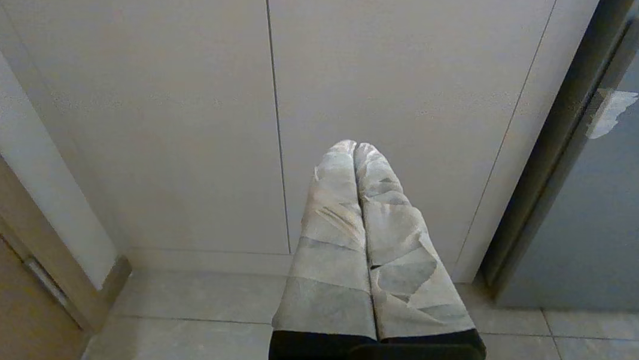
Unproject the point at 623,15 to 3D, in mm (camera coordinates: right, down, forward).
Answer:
(517, -279, 649)

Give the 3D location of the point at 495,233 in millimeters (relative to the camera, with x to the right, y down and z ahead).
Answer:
(509, 153, 1118)

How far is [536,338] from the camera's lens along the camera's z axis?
3.502ft

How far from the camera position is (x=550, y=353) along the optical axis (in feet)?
3.411

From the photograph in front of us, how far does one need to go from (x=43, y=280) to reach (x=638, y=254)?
1470 millimetres

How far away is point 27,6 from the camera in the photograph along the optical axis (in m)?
0.720

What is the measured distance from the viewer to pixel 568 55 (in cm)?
73.2

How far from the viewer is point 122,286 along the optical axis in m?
1.253

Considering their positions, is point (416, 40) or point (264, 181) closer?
point (416, 40)

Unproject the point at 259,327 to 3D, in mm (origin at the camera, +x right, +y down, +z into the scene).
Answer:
(-173, 429, 1133)

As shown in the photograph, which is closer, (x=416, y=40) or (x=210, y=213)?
(x=416, y=40)

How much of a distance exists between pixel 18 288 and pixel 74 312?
0.205 metres

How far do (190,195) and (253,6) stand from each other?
0.549m

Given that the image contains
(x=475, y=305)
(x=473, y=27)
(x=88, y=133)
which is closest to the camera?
(x=473, y=27)

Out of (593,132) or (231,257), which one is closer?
(593,132)

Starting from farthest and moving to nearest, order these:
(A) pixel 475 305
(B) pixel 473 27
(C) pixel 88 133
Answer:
(A) pixel 475 305 → (C) pixel 88 133 → (B) pixel 473 27

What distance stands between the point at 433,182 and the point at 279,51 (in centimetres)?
48.9

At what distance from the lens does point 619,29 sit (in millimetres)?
660

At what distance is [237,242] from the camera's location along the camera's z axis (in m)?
1.179

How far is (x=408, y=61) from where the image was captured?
75.3 centimetres

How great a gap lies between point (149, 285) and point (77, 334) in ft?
0.787

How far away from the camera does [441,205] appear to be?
1.017 m

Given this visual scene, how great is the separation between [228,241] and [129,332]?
391mm
